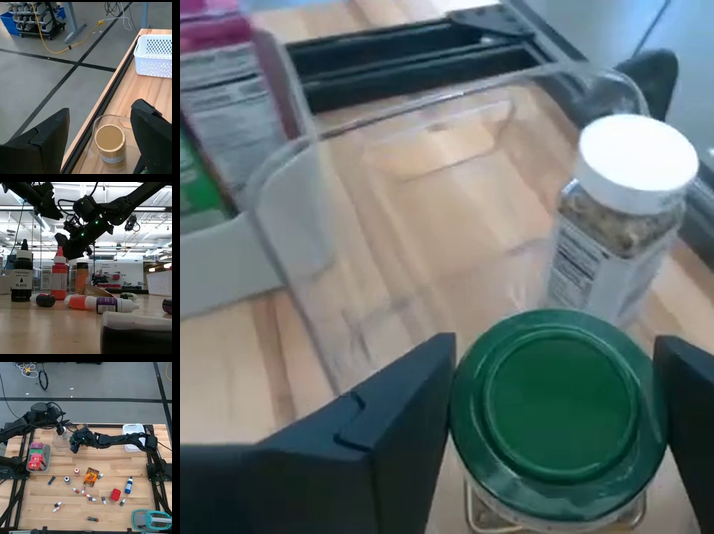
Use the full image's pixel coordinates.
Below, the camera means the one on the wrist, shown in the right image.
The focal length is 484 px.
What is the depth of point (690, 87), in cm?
200.6
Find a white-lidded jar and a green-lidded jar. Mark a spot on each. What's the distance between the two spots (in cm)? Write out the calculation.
White-lidded jar: at (619, 216), depth: about 17.2 cm
Green-lidded jar: at (558, 400), depth: about 9.3 cm
Offset across the image: about 5.3 cm
Depth offset = 17.2 - 9.3 = 7.9 cm
Total distance = sqrt(offset across the image^2 + depth offset^2) = sqrt(5.3^2 + 7.9^2) = 9.5 cm
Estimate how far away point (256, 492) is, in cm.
3.8
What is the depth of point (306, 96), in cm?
35.5
